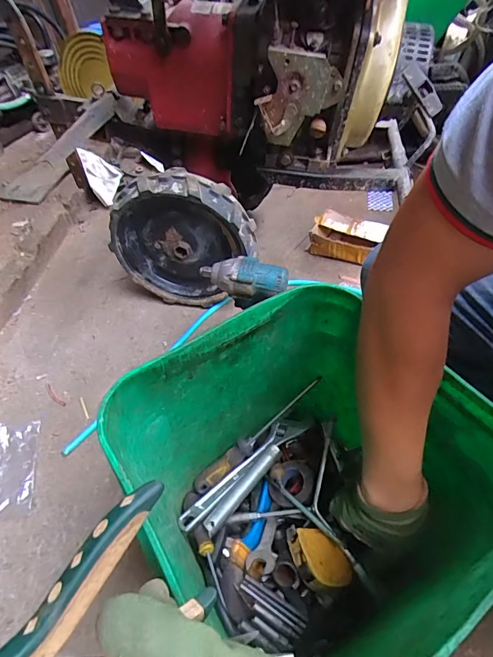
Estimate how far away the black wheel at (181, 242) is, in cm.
80.6
